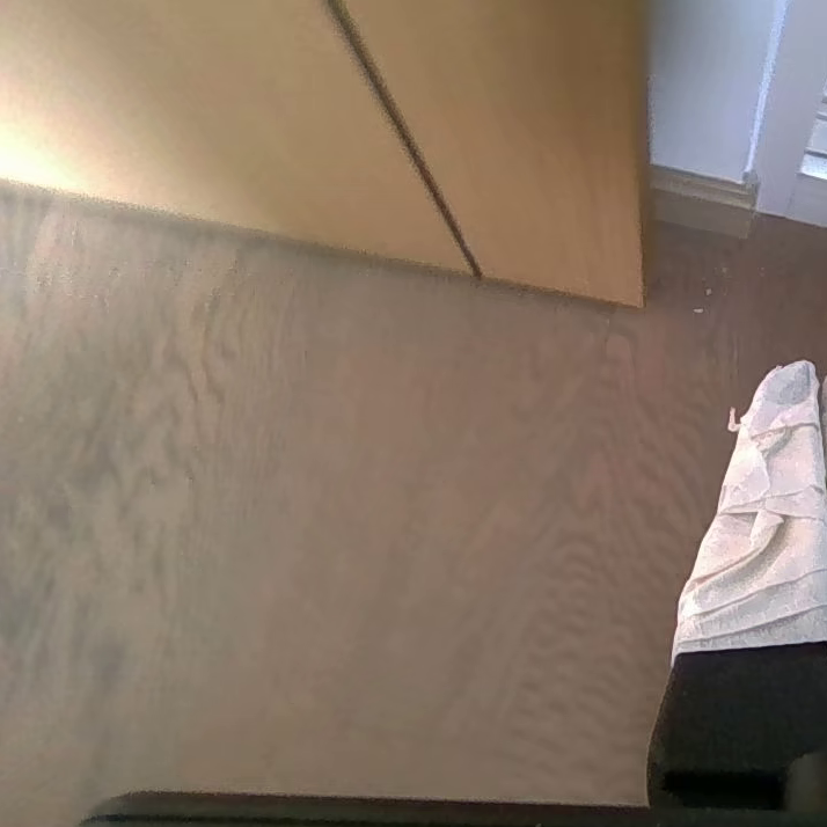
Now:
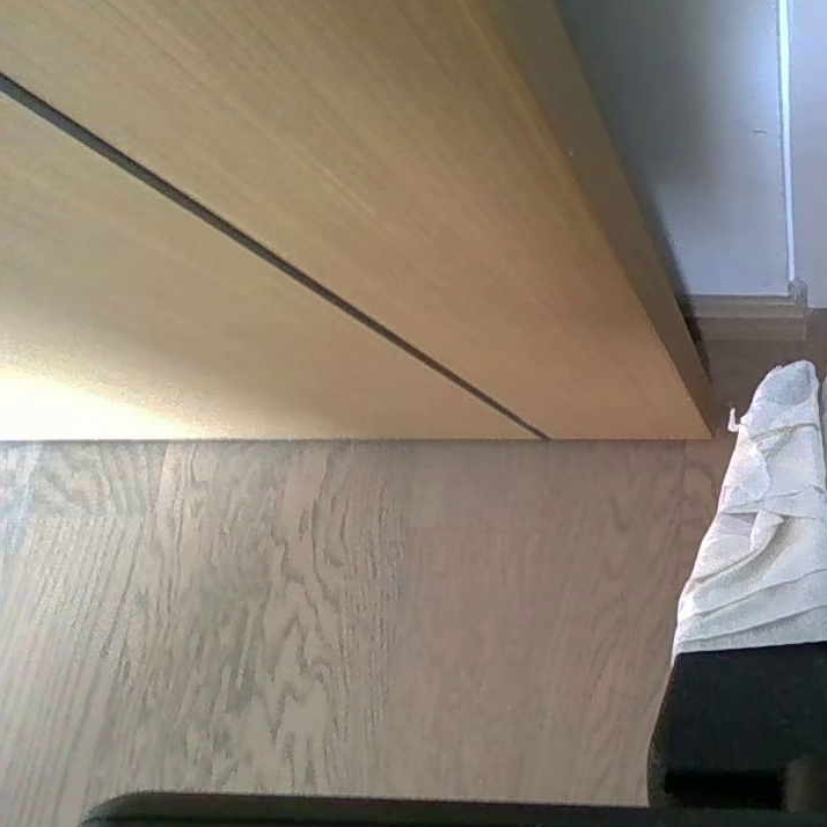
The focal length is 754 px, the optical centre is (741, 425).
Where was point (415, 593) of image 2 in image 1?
[309, 400]
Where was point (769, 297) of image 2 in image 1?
[724, 182]
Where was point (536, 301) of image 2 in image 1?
[532, 53]
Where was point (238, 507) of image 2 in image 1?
[125, 279]
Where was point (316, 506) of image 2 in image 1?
[216, 295]
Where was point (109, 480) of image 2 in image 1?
out of view
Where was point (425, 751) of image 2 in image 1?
[291, 556]
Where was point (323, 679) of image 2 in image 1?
[191, 468]
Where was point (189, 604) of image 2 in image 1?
[47, 368]
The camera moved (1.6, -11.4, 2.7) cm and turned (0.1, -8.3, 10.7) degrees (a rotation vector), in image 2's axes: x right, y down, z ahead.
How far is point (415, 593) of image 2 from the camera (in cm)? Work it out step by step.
Match in image 1: (309, 400)
Lens distortion: small
Without the rotation = (309, 400) rotated by (-0.1, 8.3, -10.7) degrees = (446, 468)
Parallax in y = 468 - 593 = -125 px
Pixels from centre = 468 - 425 = 43 px
Depth = (focal length * move down - pixels from centre * move ahead) / parallax = (754 * (-11.4) - 43 * 2.7) / (-125) = (-8595.6 - 116.1) / (-125) = -8711.7 / (-125) = 69.7 cm
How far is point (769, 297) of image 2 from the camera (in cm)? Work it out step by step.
Match in image 1: (724, 182)
Lens distortion: small
Without the rotation = (724, 182) rotated by (-0.1, 8.3, -10.7) degrees = (788, 180)
Parallax in y = 180 - 297 = -117 px
Pixels from centre = 180 - 425 = -245 px
Depth = (focal length * move down - pixels from centre * move ahead) / parallax = (754 * (-11.4) - (-245) * 2.7) / (-117) = (-8595.6 - (-661.5)) / (-117) = -7934.1 / (-117) = 67.8 cm
